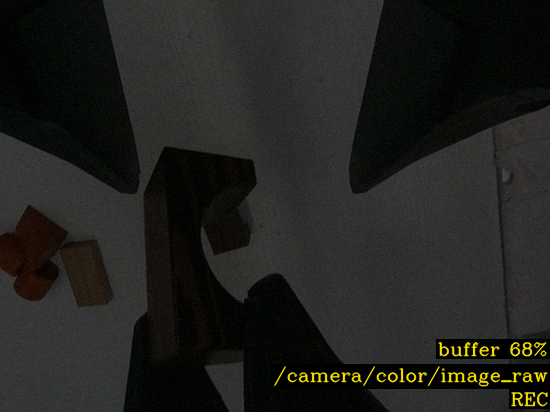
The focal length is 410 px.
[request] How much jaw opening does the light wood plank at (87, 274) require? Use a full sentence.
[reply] The width of the light wood plank at (87, 274) is 33 mm.
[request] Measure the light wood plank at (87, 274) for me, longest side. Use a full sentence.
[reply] The physical length of the light wood plank at (87, 274) comes to roughly 61 mm.
